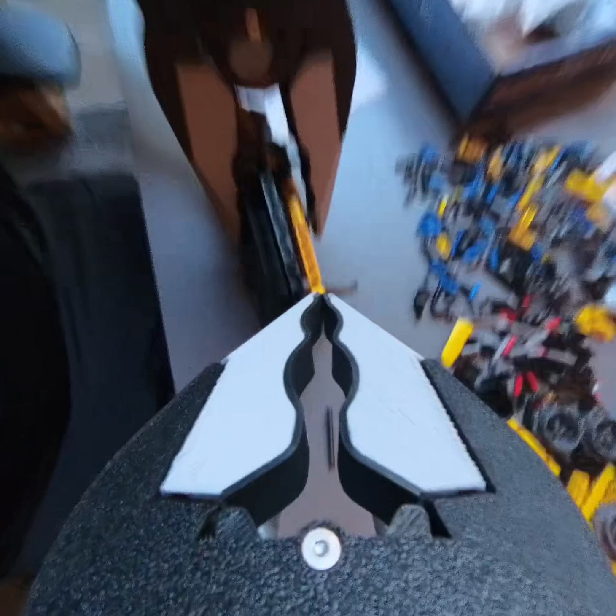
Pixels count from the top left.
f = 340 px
From the lens, the blue box located at (436,36) is about 11.9 inches away.
Along the optical axis, point (44,160) lies beyond point (589,12) by 28.2 inches.
A string stretched from the blue box located at (436,36) to point (589,12) would measure 5.4 inches.
The camera sees point (509,273) at a depth of 11.1 inches.
Depth comparison of point (133,447) and point (613,305): the farther is point (613,305).
The z-distance from the camera to point (437,100) is 12.7 inches.
A straight line from point (613,305) to point (391,178) would be 8.5 inches long.
